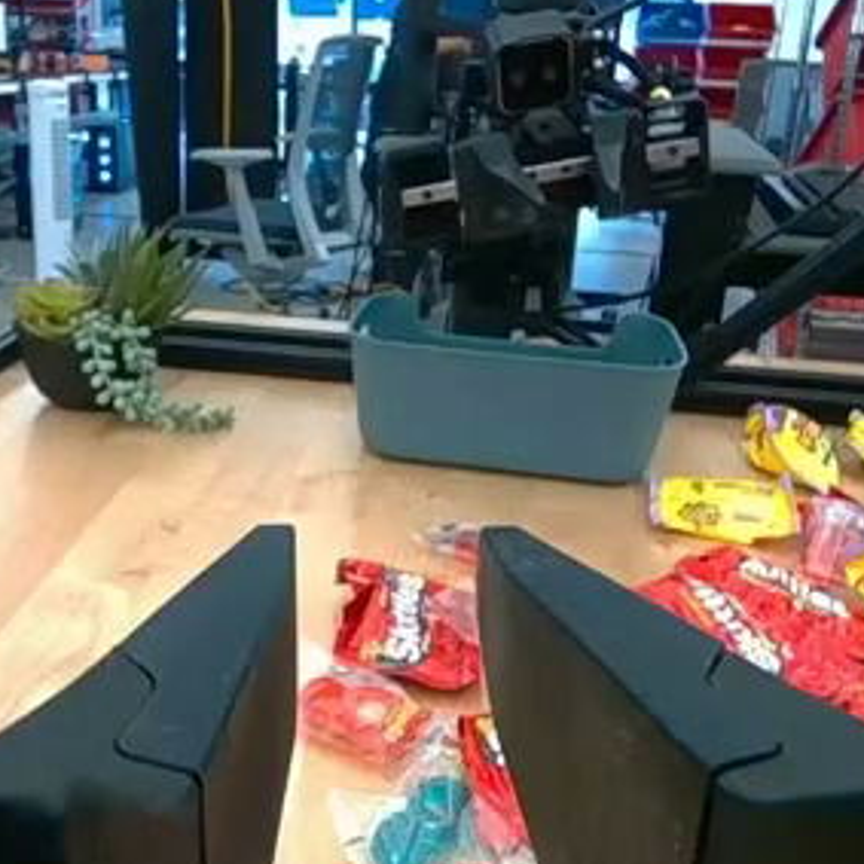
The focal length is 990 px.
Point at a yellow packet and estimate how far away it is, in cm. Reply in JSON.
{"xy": [740, 511], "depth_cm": 55.2}
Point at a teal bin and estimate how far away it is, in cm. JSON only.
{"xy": [502, 404], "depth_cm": 59.1}
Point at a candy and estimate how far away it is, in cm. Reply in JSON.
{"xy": [786, 444], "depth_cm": 62.5}
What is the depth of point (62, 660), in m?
0.410
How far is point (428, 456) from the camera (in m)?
0.617
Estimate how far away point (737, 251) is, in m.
1.092
